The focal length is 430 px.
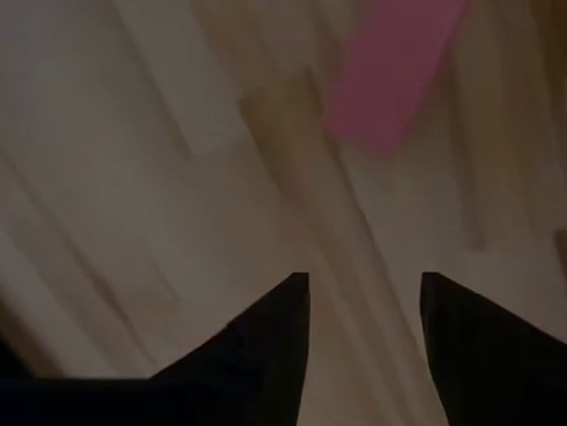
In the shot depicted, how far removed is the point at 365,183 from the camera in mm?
145

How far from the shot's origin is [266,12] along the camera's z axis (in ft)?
0.42

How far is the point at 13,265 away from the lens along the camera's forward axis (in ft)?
0.64

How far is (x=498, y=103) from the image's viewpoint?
124 mm

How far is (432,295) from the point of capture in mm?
102

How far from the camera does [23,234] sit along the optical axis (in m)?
0.19

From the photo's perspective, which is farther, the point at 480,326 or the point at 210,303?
the point at 210,303

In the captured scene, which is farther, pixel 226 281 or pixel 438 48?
pixel 226 281

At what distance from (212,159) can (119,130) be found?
34mm

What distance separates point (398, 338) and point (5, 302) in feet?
0.57

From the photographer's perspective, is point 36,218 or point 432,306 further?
point 36,218

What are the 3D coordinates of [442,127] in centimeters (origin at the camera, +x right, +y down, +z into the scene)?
(5.0, -2.7, 13.1)

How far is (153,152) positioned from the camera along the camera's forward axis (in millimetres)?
158

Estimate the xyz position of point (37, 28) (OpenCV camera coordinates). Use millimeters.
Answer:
(-79, -60, 149)

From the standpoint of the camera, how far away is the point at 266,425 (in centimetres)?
6.4

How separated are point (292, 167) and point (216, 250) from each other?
0.05 m

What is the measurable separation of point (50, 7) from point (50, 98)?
30 millimetres

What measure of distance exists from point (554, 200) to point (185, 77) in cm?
12.8

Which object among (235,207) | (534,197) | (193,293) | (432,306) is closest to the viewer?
(432,306)

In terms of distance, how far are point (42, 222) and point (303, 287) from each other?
134 mm

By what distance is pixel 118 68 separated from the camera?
14.8 cm

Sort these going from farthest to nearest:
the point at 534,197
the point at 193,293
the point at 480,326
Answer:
the point at 193,293, the point at 534,197, the point at 480,326

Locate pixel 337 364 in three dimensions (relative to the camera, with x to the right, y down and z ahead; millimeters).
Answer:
(23, 65, 181)
